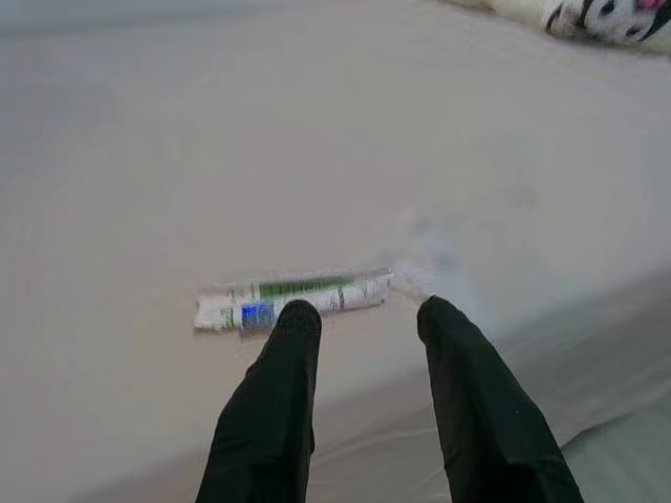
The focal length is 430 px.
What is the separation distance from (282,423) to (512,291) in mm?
310

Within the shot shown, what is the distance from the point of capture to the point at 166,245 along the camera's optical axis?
1.278 feet

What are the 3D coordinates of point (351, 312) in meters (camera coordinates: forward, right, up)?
(0.327, 0.009, -0.047)

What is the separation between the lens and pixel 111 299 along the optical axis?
1.138 ft

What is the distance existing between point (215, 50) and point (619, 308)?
0.740 m

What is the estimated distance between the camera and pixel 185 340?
1.038 ft

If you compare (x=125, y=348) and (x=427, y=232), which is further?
(x=427, y=232)

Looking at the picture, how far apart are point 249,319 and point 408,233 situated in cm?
16.0

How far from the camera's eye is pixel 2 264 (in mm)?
382

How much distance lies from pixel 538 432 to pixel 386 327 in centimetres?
25.6

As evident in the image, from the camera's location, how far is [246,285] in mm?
347

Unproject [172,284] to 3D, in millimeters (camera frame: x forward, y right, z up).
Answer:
(355, -139, -27)

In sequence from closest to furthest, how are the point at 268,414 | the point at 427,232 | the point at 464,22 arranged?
the point at 268,414 → the point at 427,232 → the point at 464,22

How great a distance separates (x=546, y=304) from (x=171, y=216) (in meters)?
0.347

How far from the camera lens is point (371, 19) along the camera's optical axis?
2.709 feet

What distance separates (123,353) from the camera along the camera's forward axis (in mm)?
311

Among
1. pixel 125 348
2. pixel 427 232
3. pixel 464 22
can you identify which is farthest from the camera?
pixel 464 22

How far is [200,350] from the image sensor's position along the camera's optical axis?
310 millimetres

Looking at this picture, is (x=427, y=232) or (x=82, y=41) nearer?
(x=427, y=232)

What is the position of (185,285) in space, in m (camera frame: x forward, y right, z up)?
(0.353, -0.128, -0.028)

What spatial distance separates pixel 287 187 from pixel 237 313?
170 mm

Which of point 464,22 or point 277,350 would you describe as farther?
point 464,22

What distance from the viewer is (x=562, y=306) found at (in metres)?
0.333
